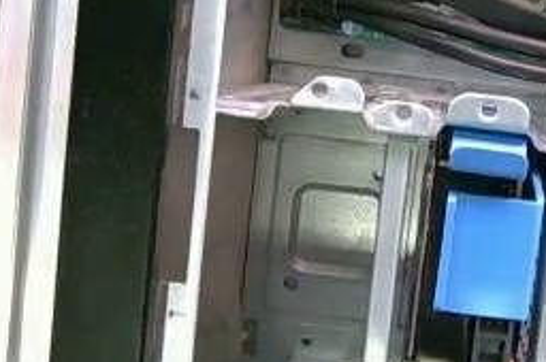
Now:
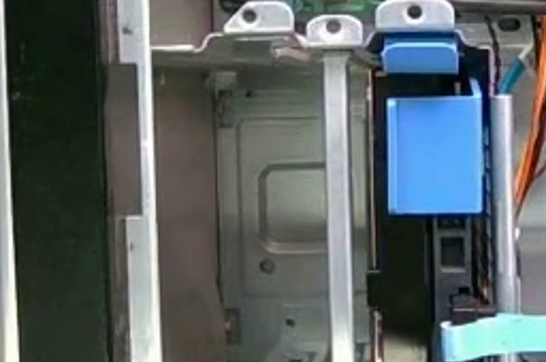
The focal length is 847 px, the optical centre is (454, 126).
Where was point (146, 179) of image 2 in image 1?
[194, 245]
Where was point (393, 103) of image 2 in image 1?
[454, 199]
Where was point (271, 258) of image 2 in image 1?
[296, 276]
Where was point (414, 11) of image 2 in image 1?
[489, 110]
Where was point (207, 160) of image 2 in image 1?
[247, 174]
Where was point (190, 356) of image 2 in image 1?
out of view
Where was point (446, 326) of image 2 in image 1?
out of view
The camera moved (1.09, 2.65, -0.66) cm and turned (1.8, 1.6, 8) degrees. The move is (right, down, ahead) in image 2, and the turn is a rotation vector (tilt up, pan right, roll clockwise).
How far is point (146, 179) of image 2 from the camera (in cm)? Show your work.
Same point in image 1: (194, 245)
Lens distortion: small
Without the rotation = (194, 245) rotated by (-1.8, -1.6, -8) degrees = (188, 311)
Shift in y = 311 - 179 = 132 px
Pixels from centre = 311 - 126 = 185 px
Depth = (focal length * move down - pixels from centre * move ahead) / shift = (847 * 2.65 - 185 * (-0.66)) / 132 = (2244.55 - (-122.1)) / 132 = 2366.65 / 132 = 17.9 cm
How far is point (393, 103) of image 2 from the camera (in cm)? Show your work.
Same point in image 1: (454, 199)
Lens distortion: small
Without the rotation = (454, 199) rotated by (-1.8, -1.6, -8) degrees = (442, 227)
Shift in y = 227 - 103 = 124 px
Pixels from centre = 227 - 126 = 101 px
Depth = (focal length * move down - pixels from centre * move ahead) / shift = (847 * 2.65 - 101 * (-0.66)) / 124 = (2244.55 - (-66.66)) / 124 = 2311.21 / 124 = 18.6 cm
